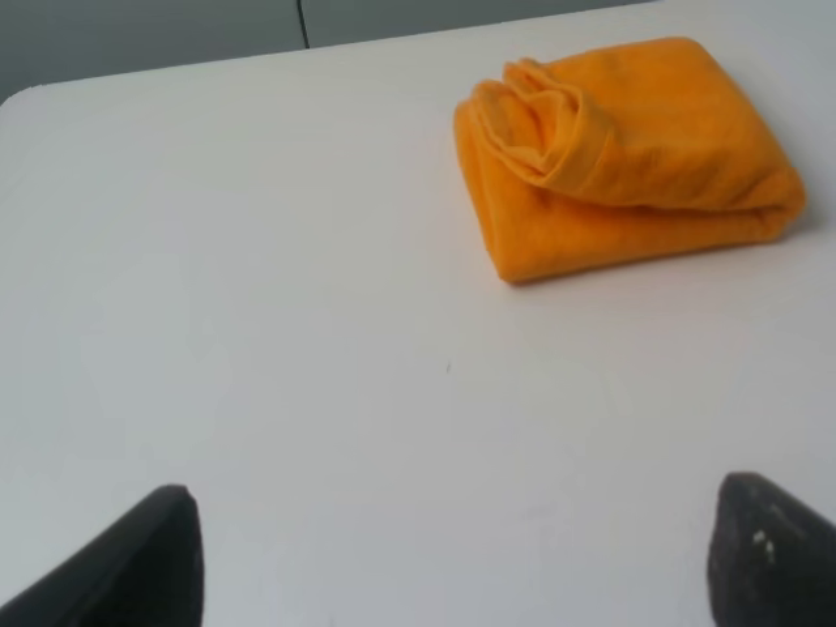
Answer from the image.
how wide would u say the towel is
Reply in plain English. 18.5 centimetres or so.
